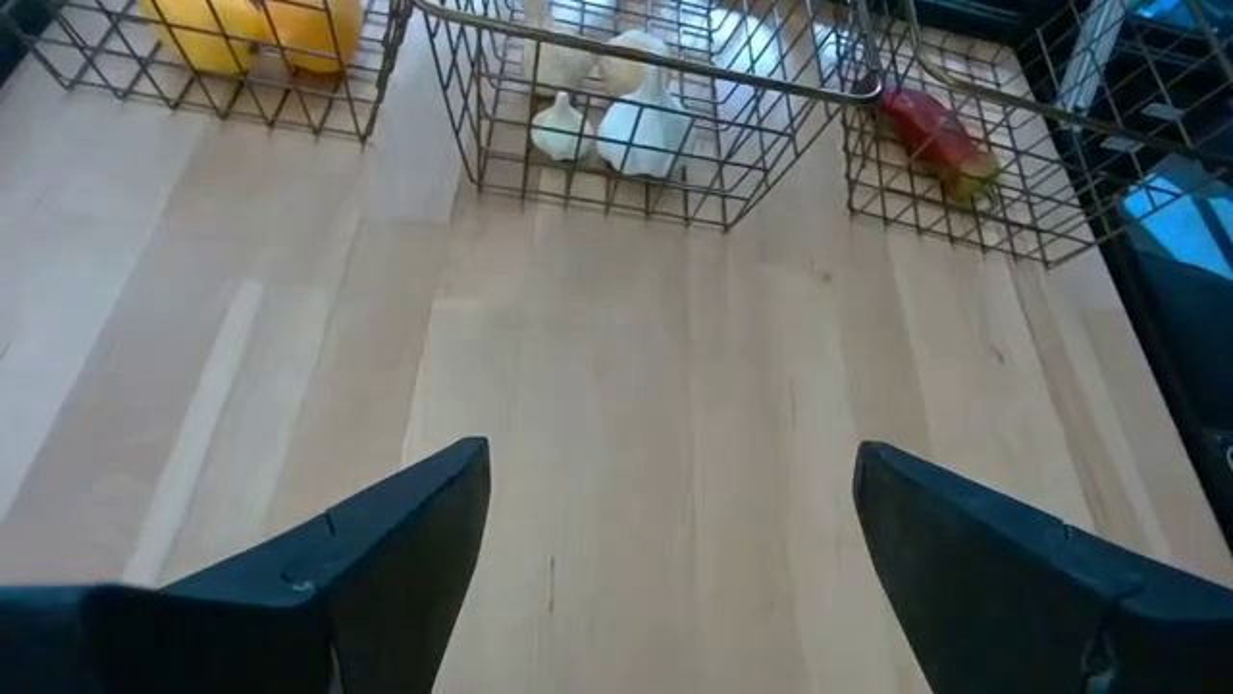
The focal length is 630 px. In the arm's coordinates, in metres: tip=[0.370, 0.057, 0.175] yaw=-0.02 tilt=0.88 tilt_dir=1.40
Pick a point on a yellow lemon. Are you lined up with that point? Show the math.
Yellow lemon: pixel (289, 29)
Going straight down, the gripper lands at: (569, 605)
Offset right in the image ≈ -0.172 m
Offset up in the image ≈ 0.285 m
Image right, in the arm's axes = (cos(yaw), sin(yaw)) = (cos(-0.02), sin(-0.02)) = (1.000, -0.020)
Image up, in the arm's axes = (-sin(yaw), cos(yaw)) = (0.020, 1.000)
Move = offset right · image right + offset up · image up = -0.172 · (1.000, -0.020) + 0.285 · (0.020, 1.000) = (-0.166, 0.288) m
Goal = tip + move = (0.370, 0.057) + (-0.166, 0.288) = (0.204, 0.345) m
Distance to move = √((-0.166)² + 0.288²) = 0.332 m
Lined up (within 0.02 m)? 0.332 ≥ 0.02, so no
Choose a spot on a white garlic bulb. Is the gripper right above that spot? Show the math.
White garlic bulb: pixel (559, 122)
Going straight down, the gripper lands at: (569, 605)
Offset right in the image ≈ -0.020 m
Offset up in the image ≈ 0.264 m
Image right, in the arm's axes = (cos(yaw), sin(yaw)) = (cos(-0.02), sin(-0.02)) = (1.000, -0.020)
Image up, in the arm's axes = (-sin(yaw), cos(yaw)) = (0.020, 1.000)
Move = offset right · image right + offset up · image up = -0.020 · (1.000, -0.020) + 0.264 · (0.020, 1.000) = (-0.015, 0.264) m
Goal = tip + move = (0.370, 0.057) + (-0.015, 0.264) = (0.355, 0.321) m
Distance to move = √((-0.015)² + 0.264²) = 0.264 m
Lined up (within 0.02 m)? 0.264 ≥ 0.02, so no
